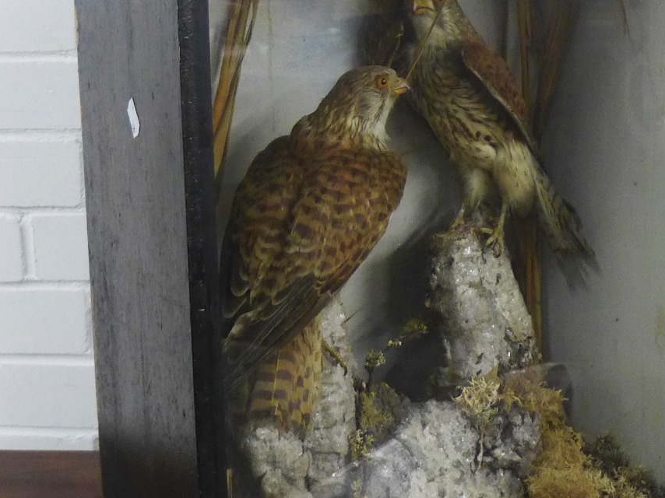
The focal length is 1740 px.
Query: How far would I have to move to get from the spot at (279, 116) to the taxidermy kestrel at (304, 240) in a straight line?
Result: The distance is about 9 centimetres.
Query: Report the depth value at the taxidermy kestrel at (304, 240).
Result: Roughly 121 centimetres from the viewpoint.
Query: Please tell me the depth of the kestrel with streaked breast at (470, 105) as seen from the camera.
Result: 129 centimetres from the camera.
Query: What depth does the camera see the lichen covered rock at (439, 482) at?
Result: It's 128 centimetres away.
